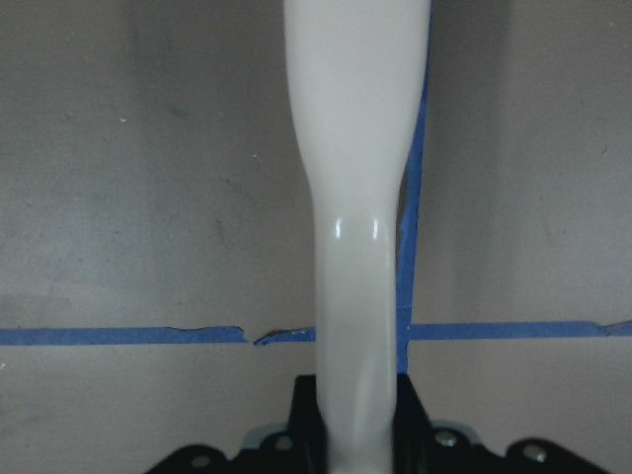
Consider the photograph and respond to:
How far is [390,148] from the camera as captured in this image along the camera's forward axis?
0.124 metres

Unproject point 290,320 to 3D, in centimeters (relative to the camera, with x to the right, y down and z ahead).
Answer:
(-1.6, 4.6, 24.1)

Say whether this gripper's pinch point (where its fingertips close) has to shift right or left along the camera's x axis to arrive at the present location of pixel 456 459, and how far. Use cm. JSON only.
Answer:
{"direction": "right", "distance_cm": 2.0}

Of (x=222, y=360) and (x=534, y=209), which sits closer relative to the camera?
(x=534, y=209)

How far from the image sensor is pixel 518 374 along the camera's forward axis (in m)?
0.257

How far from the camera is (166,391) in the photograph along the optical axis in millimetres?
254

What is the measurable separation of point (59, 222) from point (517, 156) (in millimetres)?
222

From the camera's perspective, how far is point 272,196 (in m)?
0.219

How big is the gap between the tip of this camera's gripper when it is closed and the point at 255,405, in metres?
0.116

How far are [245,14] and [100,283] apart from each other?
0.486ft

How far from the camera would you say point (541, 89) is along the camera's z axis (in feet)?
0.678

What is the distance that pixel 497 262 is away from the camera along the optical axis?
23.4cm

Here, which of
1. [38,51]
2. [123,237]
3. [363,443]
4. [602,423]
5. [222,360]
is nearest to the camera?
[363,443]

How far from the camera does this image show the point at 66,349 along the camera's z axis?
9.58 inches

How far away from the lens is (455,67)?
0.202 m

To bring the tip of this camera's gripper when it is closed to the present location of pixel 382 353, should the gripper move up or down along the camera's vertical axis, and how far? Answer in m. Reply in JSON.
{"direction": "up", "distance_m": 0.027}

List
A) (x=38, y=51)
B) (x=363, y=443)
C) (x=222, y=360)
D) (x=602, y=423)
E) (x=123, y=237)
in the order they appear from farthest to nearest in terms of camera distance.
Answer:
(x=602, y=423) > (x=222, y=360) > (x=123, y=237) > (x=38, y=51) > (x=363, y=443)

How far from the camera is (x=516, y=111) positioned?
0.209m

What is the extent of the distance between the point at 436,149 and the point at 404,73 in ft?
0.323

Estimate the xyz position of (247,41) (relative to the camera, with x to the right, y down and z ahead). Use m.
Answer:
(-0.032, -0.083, 0.197)

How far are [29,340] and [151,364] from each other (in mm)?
65

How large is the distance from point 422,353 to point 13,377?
0.735 feet

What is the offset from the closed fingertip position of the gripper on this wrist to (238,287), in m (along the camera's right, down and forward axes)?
(-0.054, -0.032, 0.075)

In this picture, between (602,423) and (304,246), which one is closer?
(304,246)

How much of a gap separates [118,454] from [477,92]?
0.913 ft

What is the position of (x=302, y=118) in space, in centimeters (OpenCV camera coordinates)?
(-0.5, -3.2, 12.6)

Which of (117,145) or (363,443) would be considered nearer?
(363,443)
